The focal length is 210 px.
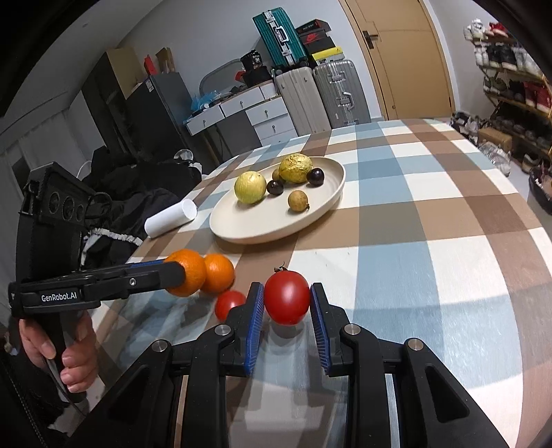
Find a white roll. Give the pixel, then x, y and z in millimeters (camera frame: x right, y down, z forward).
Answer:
(170,218), at (-228, -40, 370)

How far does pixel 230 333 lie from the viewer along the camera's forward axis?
0.08 meters

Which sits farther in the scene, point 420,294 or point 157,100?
point 157,100

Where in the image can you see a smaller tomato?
[229, 303]

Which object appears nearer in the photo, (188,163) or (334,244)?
(334,244)

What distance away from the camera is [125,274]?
116mm

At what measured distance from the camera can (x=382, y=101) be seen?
66.25 inches

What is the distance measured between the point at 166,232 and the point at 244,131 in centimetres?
210.4

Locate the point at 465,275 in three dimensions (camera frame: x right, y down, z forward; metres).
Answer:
(0.140, 0.029, 0.119)

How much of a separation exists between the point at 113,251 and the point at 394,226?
0.86 metres

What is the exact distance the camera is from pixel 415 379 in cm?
4.9

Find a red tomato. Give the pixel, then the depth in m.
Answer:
(286,297), 0.114 m

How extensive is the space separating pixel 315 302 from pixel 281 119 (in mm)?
1834

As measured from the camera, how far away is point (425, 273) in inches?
5.45

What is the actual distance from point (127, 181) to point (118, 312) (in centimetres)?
62.7

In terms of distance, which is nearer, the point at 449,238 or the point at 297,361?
the point at 297,361

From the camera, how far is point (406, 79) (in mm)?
1430

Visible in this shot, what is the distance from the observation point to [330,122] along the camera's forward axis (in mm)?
1565

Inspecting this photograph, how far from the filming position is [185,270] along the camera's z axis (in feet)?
0.48

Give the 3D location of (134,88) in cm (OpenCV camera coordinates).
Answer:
(-165.6, -163.5, 139.3)
